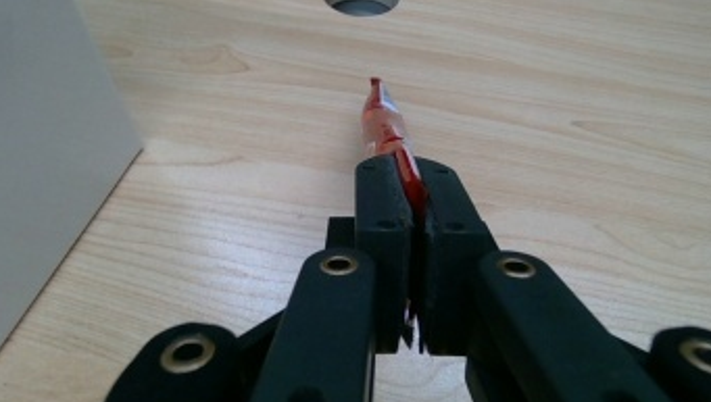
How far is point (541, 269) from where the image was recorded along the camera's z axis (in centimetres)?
7.1

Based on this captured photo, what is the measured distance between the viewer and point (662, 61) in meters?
0.26

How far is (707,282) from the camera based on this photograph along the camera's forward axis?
0.18m

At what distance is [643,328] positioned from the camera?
166 mm

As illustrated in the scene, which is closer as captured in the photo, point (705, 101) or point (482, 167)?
point (482, 167)

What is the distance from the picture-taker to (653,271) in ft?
0.59

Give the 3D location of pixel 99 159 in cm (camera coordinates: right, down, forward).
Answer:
(-10.2, -1.7, 18.2)

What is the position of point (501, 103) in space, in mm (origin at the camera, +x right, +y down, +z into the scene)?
(77, -52, 234)

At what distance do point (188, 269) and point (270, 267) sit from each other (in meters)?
0.03

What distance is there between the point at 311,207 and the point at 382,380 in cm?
7.5

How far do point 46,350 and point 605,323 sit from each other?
0.647ft

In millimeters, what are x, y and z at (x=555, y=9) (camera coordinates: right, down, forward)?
(131, -126, 288)

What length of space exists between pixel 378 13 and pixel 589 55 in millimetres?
135

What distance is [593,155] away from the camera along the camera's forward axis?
215 millimetres

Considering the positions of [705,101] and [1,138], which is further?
[705,101]

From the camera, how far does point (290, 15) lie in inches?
10.80

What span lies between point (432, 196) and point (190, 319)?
114 mm

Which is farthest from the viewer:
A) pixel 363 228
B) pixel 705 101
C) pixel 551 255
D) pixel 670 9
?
pixel 670 9

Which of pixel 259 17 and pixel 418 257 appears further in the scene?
pixel 259 17

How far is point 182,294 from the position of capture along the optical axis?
0.556 feet

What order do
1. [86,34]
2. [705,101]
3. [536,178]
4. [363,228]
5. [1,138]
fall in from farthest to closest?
[705,101]
[536,178]
[86,34]
[1,138]
[363,228]

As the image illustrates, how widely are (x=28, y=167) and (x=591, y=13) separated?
316 mm

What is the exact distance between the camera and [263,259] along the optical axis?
17.9cm
